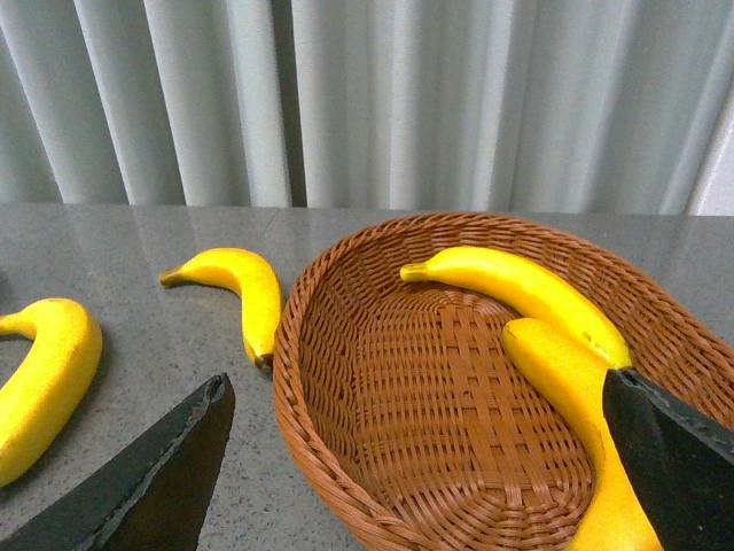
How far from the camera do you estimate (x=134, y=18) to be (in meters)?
0.565

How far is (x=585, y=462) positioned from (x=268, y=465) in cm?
18.3

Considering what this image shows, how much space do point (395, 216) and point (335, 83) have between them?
0.187 meters

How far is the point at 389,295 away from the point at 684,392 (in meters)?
0.222

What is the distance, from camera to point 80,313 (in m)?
0.344

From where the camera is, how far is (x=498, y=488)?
9.65 inches

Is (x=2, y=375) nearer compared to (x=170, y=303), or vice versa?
(x=2, y=375)

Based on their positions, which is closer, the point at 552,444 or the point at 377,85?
the point at 552,444

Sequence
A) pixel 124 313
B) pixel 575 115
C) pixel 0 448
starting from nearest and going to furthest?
pixel 0 448, pixel 124 313, pixel 575 115

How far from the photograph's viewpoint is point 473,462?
25.9 cm

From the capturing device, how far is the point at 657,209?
62.1 cm

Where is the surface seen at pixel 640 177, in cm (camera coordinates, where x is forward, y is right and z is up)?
(61.1, 36.8, 14.0)

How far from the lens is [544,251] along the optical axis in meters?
0.399

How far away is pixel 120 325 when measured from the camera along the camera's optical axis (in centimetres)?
39.7

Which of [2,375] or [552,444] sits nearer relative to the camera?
[552,444]

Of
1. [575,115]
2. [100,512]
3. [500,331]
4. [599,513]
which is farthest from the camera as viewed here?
[575,115]

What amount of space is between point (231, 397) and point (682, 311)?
320 millimetres

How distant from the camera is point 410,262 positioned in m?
0.420

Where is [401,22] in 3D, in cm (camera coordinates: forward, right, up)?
(52.3, 4.0, 29.8)

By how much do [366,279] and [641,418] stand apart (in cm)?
31.2

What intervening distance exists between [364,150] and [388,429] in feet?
1.493

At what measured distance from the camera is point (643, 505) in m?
0.088

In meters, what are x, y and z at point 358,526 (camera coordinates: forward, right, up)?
(0.171, -0.003, -0.092)
